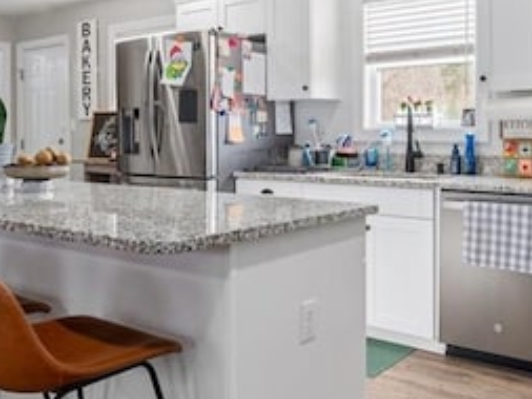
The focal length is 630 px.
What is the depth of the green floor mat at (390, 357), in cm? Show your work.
Edge pixels: (365, 350), (413, 350)
True size ≈ 25.2 cm
Size in the image = 413 − 365 = 48 px
Distance from the camera = focal length × true size / size in the image = 630 × 25.2 / 48 = 330.8 cm
